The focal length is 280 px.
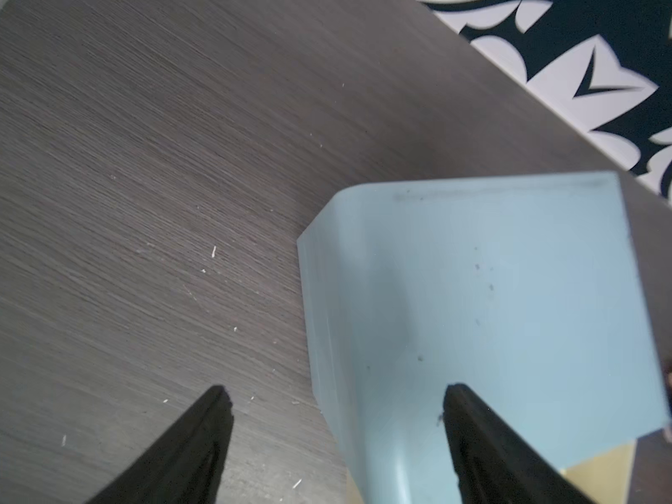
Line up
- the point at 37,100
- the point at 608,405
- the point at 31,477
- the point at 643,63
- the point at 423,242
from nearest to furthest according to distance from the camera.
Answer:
the point at 423,242 → the point at 608,405 → the point at 31,477 → the point at 37,100 → the point at 643,63

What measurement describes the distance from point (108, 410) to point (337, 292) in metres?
0.227

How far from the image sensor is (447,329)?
0.403ft

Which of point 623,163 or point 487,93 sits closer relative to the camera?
point 487,93

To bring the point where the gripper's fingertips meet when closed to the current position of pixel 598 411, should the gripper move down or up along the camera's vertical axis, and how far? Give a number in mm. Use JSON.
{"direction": "down", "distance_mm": 26}

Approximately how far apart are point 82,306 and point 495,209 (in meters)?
0.300

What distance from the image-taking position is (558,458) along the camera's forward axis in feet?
0.431

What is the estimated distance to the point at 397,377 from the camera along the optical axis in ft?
0.377

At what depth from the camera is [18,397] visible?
20.7cm

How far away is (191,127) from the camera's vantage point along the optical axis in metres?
0.262

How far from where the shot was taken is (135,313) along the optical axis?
0.233 m

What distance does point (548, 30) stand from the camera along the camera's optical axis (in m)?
0.342

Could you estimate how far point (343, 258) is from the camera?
11.7 cm

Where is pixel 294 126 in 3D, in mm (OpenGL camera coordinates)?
(-44, 124, -291)

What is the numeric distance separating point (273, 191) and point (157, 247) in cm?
11.2

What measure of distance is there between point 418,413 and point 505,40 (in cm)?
45.0

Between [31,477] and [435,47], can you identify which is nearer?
[31,477]

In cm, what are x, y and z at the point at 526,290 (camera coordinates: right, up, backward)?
(9.1, -1.7, -13.7)

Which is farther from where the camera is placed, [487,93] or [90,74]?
[487,93]

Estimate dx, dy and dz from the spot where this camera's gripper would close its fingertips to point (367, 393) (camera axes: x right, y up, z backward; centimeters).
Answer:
(1.4, -0.5, -1.8)

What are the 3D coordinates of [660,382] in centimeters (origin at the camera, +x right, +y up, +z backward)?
(17.5, -6.6, -15.6)

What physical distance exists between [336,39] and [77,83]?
258mm

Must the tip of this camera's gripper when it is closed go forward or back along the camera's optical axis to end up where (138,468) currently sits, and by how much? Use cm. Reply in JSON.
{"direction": "back", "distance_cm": 3.5}

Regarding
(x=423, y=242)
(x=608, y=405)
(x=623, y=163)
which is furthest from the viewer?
(x=623, y=163)

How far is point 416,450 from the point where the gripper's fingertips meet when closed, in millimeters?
44

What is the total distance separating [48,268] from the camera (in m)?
0.220

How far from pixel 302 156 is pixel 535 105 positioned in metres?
0.353
